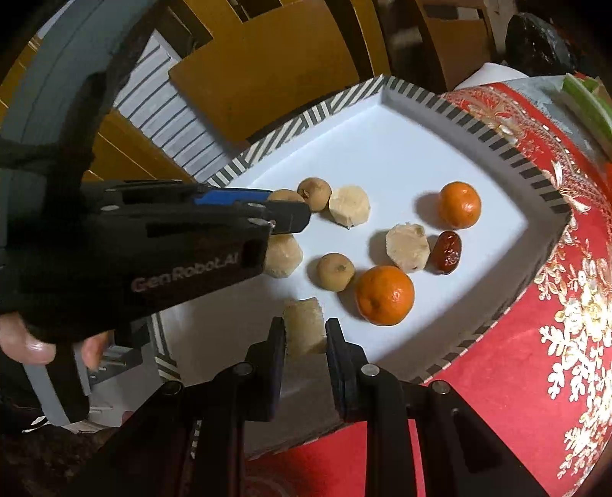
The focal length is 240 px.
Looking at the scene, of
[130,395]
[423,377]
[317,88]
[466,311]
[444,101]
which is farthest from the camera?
[130,395]

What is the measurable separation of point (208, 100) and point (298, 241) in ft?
1.525

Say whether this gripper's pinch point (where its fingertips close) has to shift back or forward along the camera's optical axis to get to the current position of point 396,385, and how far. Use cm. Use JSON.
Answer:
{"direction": "back", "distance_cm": 6.5}

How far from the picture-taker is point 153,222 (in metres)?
0.052

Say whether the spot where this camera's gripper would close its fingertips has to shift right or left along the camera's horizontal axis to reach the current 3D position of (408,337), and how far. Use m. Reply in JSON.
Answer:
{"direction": "right", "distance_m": 0.065}

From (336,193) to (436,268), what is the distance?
0.293 feet

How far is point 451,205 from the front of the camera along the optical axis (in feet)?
0.413

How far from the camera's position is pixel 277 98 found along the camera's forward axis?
0.448 m

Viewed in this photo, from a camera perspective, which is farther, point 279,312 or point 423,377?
point 279,312

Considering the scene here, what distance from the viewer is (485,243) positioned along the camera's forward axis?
12.8 centimetres

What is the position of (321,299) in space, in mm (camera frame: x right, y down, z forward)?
(14, 25, 161)

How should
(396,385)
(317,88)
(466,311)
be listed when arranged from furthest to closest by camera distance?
(317,88), (466,311), (396,385)

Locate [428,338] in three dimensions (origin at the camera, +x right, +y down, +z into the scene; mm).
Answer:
(78, 46, 125)

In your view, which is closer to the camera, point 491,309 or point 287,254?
point 491,309

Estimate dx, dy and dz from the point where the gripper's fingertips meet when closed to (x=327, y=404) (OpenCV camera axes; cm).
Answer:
(1.6, 5.6, 0.3)

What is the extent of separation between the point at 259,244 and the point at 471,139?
201 mm

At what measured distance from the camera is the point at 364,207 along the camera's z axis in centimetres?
15.9

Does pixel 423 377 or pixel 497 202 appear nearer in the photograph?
pixel 423 377

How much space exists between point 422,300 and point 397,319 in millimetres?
31

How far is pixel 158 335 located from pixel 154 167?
0.519 meters

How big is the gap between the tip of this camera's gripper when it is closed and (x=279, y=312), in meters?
0.044

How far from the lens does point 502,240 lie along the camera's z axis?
0.404 feet

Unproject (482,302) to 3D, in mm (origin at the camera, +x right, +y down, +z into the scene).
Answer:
(115, 25, 115)

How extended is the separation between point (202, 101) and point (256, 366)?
0.559 metres

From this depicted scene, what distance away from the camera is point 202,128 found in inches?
19.56

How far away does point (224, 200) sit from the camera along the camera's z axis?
12.8cm

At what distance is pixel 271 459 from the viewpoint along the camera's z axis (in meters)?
0.129
